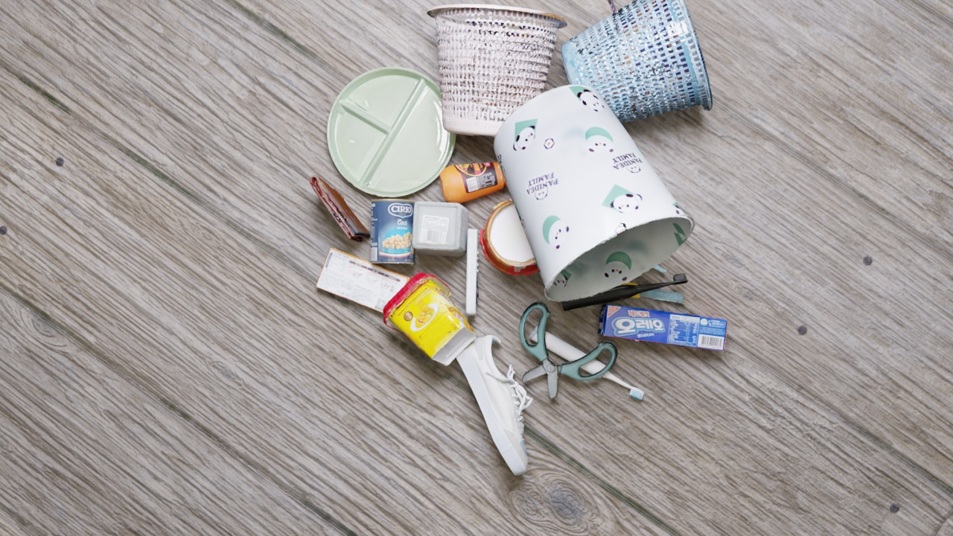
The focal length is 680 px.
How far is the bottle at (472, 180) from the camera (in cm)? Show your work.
Edge pixels: (441, 187), (503, 173)
True size across the line of sight ~ 10.9 cm
Apparent size = sqrt((503 - 441)**2 + (187 - 173)**2) = 64 px
Depth = focal length * true size / apparent size = 680 * 10.9 / 64 = 115.8 cm
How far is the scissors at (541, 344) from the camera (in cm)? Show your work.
Edge pixels: (521, 314), (612, 367)
True size across the line of sight ~ 18.0 cm
Apparent size = sqrt((612 - 521)**2 + (367 - 314)**2) = 105 px
Depth = focal length * true size / apparent size = 680 * 18.0 / 105 = 116.6 cm
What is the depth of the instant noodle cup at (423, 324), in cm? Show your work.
Edge pixels: (400, 290), (462, 350)
True size across the line of sight ~ 14.6 cm
Apparent size = sqrt((462 - 400)**2 + (350 - 290)**2) = 86 px
Depth = focal length * true size / apparent size = 680 * 14.6 / 86 = 115.4 cm
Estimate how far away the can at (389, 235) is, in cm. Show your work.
Edge pixels: (391, 199), (391, 263)
True size across the line of sight ~ 11.1 cm
Apparent size = 263 - 199 = 64 px
Depth = focal length * true size / apparent size = 680 * 11.1 / 64 = 117.9 cm
